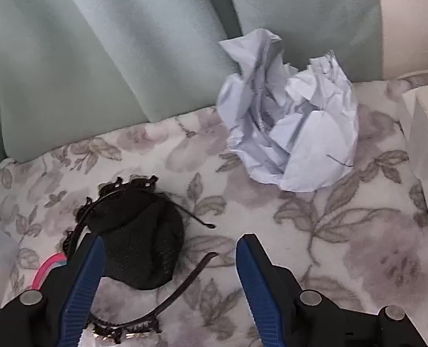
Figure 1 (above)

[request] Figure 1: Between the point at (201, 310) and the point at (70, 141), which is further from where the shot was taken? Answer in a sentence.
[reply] It would be the point at (70, 141).
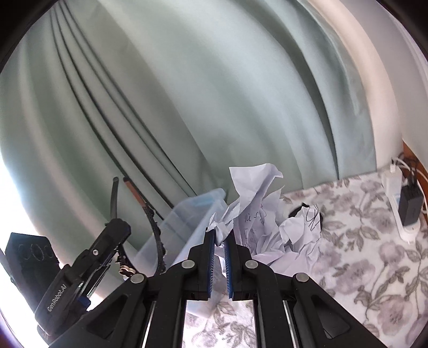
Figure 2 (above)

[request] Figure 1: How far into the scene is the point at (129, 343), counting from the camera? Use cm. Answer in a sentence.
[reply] The depth is 19.0 centimeters.
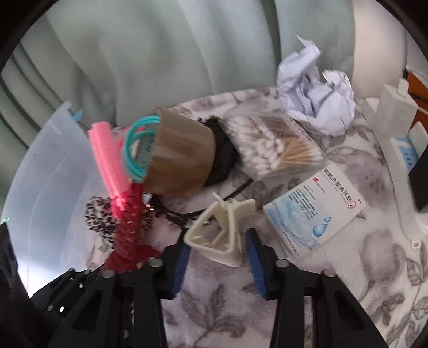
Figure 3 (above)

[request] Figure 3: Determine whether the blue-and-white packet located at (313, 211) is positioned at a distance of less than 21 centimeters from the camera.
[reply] yes
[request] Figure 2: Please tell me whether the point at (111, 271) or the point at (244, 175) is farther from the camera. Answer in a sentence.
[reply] My answer is the point at (111, 271).
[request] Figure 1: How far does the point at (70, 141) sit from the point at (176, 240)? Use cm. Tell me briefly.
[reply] About 23.8 centimeters apart.
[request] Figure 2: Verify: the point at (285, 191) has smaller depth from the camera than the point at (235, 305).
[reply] no
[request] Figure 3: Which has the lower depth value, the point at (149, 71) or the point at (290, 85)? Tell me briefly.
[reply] The point at (290, 85).
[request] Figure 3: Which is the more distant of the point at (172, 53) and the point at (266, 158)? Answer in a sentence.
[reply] The point at (172, 53) is the more distant one.
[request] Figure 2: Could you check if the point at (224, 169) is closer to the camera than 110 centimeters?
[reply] yes
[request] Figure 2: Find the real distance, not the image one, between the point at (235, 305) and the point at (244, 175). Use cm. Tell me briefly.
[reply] Looks like 29.4 centimeters.
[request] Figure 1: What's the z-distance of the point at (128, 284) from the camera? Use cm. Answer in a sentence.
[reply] It's 20.6 centimeters away.
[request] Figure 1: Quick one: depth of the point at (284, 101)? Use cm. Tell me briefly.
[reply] 21.0 centimeters from the camera.
